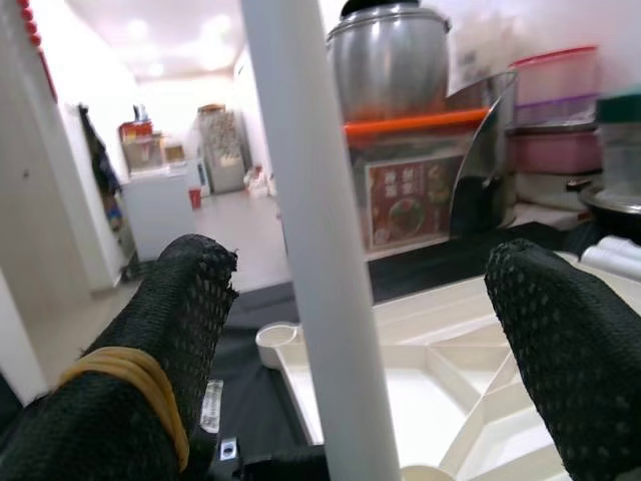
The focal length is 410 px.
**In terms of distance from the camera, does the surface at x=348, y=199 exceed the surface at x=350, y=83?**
no

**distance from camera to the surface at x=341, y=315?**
93 mm

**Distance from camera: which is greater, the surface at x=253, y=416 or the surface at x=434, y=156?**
the surface at x=434, y=156

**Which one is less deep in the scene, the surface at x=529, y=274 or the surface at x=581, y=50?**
the surface at x=529, y=274

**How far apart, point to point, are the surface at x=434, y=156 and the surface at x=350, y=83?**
253 mm

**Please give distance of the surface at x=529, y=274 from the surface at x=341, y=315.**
41 mm

